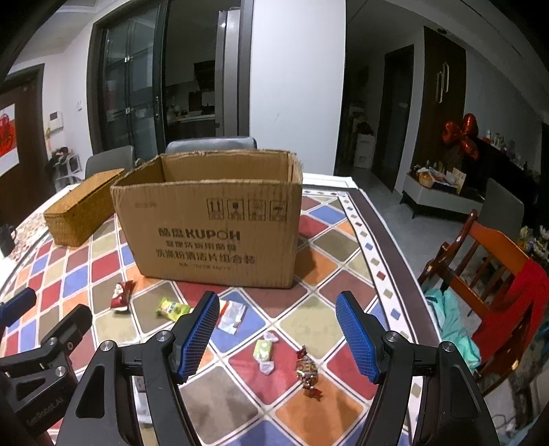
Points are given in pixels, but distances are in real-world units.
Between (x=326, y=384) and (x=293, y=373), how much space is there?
3.6 cm

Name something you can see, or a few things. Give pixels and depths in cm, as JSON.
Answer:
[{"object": "brown candy", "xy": [307, 369], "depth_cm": 17.6}, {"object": "green candy", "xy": [263, 350], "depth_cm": 20.0}]

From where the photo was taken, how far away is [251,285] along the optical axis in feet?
0.91

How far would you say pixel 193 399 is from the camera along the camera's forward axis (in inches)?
6.01

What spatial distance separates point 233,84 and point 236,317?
4.957ft

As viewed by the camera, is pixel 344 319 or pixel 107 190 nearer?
pixel 344 319

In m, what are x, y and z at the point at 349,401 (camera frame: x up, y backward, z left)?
(-0.166, -0.156, -0.072)

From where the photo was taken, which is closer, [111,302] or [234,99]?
[111,302]

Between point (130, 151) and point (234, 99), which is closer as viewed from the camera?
point (130, 151)

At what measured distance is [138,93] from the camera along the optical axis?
115.0cm

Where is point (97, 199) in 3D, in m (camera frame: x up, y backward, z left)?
(0.090, -0.375, 0.442)

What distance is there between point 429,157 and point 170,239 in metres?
2.66

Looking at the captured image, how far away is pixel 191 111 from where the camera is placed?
3119 millimetres

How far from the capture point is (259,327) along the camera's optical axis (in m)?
0.23

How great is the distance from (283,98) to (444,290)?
4.277ft

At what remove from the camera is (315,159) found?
136.6 centimetres

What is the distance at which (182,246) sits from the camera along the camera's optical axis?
9.37 inches

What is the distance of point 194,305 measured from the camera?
25.2cm
